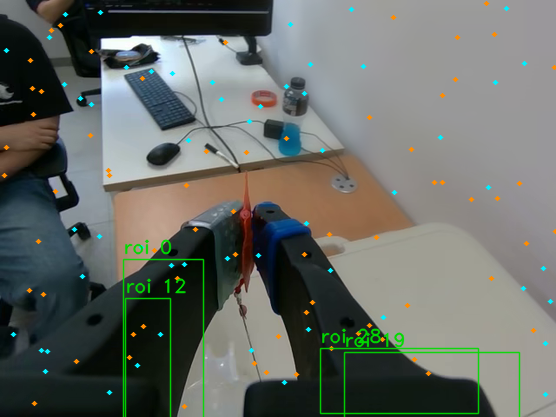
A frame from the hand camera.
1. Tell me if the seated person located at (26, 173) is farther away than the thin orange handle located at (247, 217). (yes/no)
yes
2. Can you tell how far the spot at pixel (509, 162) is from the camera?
23.8 inches
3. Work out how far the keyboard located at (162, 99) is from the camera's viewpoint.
45.3 inches
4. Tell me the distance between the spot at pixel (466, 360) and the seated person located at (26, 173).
46.8 inches
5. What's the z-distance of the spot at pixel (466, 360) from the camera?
15.9 inches
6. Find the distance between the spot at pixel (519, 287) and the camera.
19.0 inches
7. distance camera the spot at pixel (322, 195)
36.0 inches
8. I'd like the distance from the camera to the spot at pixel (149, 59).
53.6 inches
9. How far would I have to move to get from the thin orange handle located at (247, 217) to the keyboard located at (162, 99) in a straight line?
45.8 inches
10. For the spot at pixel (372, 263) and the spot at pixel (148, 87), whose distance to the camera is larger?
the spot at pixel (148, 87)
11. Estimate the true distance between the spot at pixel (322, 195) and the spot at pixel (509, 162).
17.1 inches
